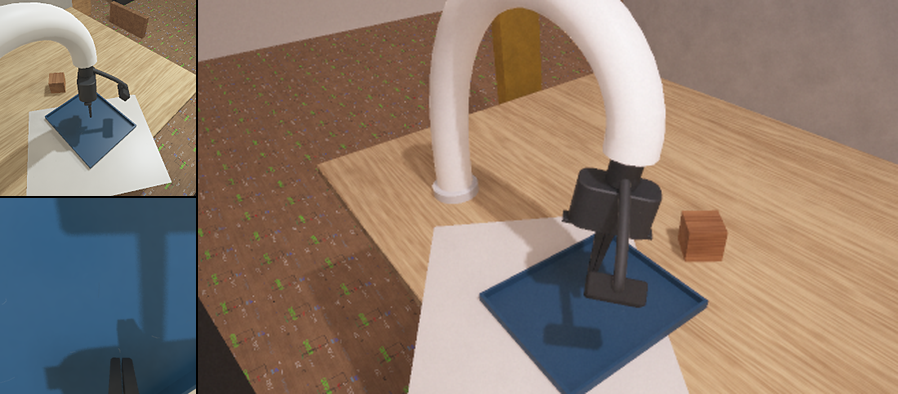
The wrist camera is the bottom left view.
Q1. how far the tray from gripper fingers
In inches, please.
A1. roughly 2 inches

